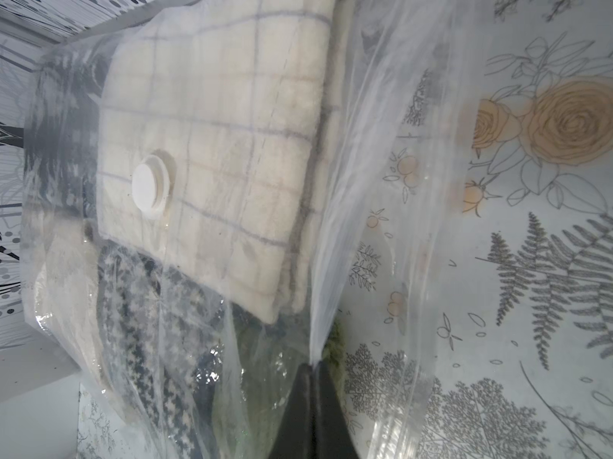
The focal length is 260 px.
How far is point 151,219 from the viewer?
24.2cm

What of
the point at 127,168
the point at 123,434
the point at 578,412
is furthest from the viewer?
the point at 123,434

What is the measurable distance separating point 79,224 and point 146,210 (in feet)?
0.565

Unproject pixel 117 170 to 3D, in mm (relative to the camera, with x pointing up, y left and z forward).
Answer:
(56, 191, 265)

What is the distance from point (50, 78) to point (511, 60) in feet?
1.751

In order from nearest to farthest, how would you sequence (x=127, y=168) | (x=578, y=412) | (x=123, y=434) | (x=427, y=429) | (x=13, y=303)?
(x=578, y=412) < (x=427, y=429) < (x=127, y=168) < (x=123, y=434) < (x=13, y=303)

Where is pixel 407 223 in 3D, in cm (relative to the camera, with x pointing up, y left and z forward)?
(0.4, -6.7, 17.0)

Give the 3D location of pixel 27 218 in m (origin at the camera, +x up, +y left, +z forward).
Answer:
(0.018, 0.481, 0.454)

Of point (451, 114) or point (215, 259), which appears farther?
point (215, 259)

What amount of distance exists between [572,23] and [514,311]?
0.141 m

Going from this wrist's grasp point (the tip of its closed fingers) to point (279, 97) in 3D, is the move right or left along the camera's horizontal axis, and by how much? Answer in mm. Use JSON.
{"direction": "left", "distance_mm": 19}

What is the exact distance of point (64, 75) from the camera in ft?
1.087

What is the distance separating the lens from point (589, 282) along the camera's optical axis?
125 mm

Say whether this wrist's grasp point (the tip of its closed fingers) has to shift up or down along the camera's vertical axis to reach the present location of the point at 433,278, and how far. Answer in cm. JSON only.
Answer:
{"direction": "up", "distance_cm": 2.1}

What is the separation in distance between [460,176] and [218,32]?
0.634ft

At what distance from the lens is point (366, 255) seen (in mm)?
185

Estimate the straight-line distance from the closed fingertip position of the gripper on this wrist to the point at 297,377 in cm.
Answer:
1.4

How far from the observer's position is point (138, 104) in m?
0.247

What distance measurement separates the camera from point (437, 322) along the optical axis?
0.531 ft

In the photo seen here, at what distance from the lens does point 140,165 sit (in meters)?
0.235

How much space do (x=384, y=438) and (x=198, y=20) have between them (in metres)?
0.325

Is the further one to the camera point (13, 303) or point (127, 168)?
point (13, 303)

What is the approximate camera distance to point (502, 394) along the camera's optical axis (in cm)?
14.5

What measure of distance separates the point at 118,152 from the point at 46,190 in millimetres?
239

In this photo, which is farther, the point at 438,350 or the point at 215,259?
the point at 215,259

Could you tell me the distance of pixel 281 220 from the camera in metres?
0.165

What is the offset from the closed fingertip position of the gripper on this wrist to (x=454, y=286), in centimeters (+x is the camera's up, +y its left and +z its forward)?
(1.8, -8.9, 6.1)
